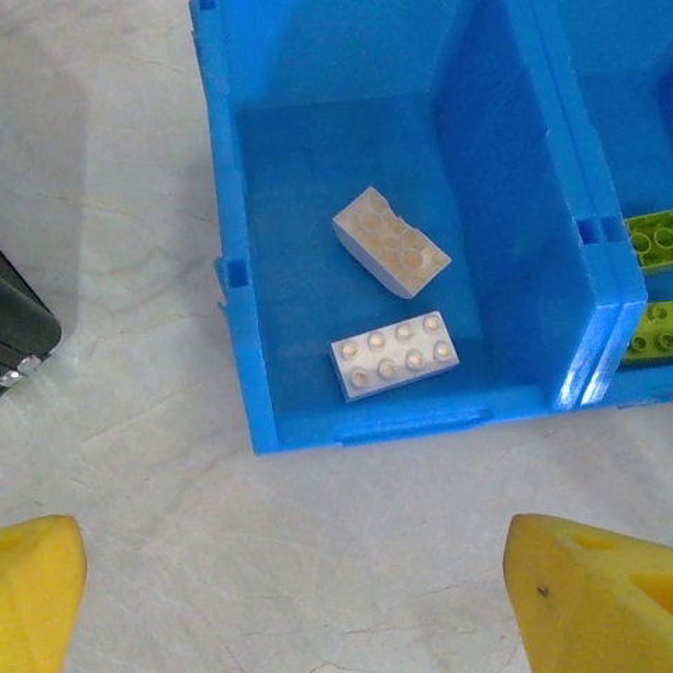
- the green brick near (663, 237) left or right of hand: right
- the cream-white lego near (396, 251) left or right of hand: right
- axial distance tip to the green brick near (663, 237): 25 cm
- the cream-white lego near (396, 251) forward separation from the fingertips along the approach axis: 23 cm
